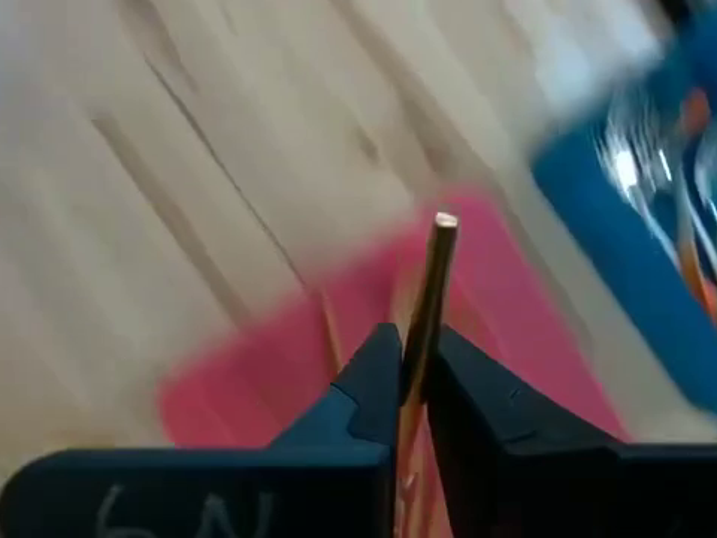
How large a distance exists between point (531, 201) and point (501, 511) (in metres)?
0.298

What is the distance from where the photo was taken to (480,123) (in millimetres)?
328

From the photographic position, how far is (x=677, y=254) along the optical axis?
1.130ft

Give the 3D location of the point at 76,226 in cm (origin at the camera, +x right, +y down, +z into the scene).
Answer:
(-15.2, -2.3, 26.7)

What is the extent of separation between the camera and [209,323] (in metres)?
0.277

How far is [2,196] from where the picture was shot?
26.0cm

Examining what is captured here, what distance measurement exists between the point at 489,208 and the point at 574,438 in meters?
0.278

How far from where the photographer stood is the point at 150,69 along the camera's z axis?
11.16 inches

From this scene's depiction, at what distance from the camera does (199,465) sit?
34mm

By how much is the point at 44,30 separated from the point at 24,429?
215 mm

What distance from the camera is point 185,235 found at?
0.279 meters

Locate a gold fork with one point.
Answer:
(424, 305)

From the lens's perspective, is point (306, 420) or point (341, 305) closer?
point (306, 420)

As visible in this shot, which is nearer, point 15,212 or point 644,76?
point 15,212

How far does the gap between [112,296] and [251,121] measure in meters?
0.127

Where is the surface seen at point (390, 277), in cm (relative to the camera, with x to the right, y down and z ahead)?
(2.0, 0.5, 30.3)

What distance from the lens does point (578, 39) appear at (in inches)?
13.90

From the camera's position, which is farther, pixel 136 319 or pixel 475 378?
pixel 136 319
